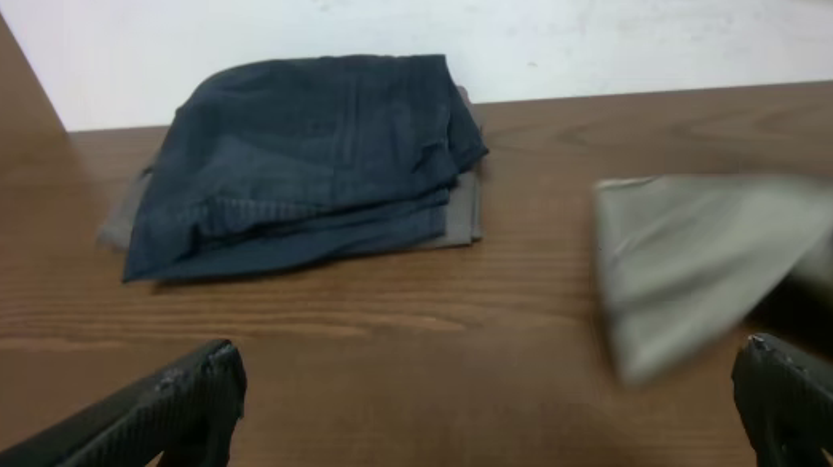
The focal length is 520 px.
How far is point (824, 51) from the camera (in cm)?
57.0
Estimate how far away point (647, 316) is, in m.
0.310
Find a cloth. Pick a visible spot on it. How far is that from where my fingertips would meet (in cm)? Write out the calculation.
Where the fingertips would meet: at (484, 364), depth: about 9.5 cm
Cloth: at (318, 149), depth: about 42.7 cm
Ahead = object depth - fingertip depth = 42.7 - 9.5 = 33.2 cm
Right of the fingertips: about -14.0 cm
Down from the fingertips: about -6.0 cm
Straight-line distance = sqrt(ahead^2 + right^2 + down^2) = sqrt(33.2^2 + (-14.0)^2 + (-6.0)^2) = 36.5 cm
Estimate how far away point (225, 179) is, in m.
0.384
